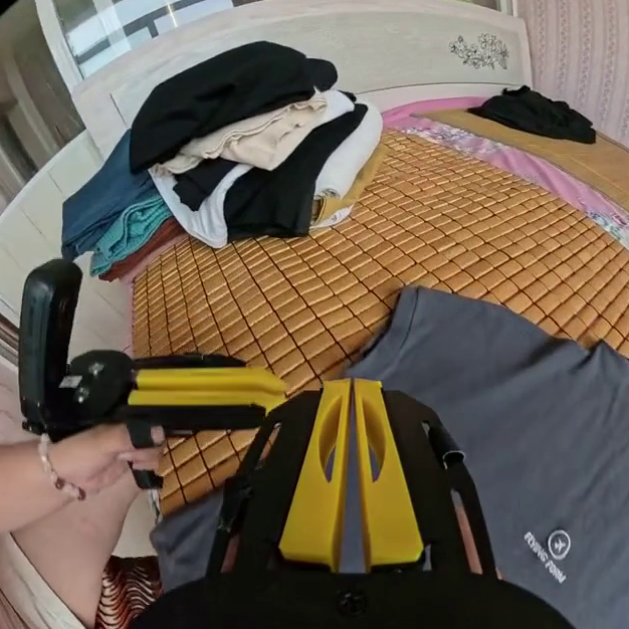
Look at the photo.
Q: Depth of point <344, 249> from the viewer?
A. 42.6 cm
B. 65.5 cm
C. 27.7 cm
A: A
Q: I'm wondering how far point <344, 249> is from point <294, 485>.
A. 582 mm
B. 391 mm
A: B
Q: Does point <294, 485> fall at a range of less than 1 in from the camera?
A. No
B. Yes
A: A
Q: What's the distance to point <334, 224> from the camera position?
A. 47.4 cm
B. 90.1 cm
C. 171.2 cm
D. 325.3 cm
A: A
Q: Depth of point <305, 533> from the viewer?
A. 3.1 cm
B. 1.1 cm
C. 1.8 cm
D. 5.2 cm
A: D
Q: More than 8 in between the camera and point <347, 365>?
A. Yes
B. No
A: A
